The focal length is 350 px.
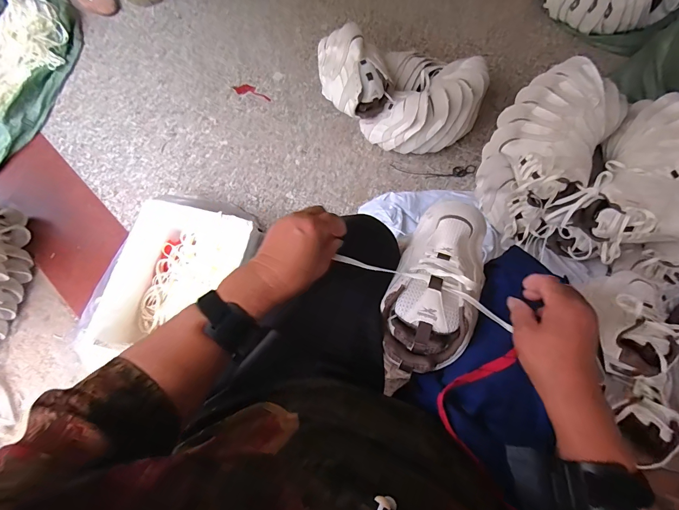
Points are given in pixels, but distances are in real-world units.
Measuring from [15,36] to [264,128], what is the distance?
0.771 metres

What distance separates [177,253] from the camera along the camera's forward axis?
0.856m

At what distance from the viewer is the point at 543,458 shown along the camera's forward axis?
0.960 ft

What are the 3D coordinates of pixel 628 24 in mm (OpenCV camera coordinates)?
(884, -705, 1074)

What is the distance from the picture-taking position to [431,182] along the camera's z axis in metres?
0.976

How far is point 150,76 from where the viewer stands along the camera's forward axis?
107.2cm

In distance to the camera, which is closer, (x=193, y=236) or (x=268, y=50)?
(x=193, y=236)

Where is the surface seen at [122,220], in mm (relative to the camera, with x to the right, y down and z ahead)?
(-583, -92, 944)

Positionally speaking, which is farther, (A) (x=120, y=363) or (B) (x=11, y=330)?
(B) (x=11, y=330)

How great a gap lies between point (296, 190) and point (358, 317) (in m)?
0.628

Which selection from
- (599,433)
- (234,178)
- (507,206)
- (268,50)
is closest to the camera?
(599,433)

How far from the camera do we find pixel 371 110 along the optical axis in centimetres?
89.3

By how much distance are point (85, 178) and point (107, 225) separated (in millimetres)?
172

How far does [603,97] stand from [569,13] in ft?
1.918

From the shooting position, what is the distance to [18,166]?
1.000m

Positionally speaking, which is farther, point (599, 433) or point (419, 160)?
point (419, 160)

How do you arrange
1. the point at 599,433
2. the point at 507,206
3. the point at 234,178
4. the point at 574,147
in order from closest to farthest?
1. the point at 599,433
2. the point at 574,147
3. the point at 507,206
4. the point at 234,178

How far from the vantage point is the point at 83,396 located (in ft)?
0.888

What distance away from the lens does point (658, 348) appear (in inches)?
23.00

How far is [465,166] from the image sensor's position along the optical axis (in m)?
0.989

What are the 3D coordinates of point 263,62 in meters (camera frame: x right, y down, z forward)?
(-0.236, -0.601, 1.099)

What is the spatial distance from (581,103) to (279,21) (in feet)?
3.003

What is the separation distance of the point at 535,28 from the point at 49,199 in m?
1.567
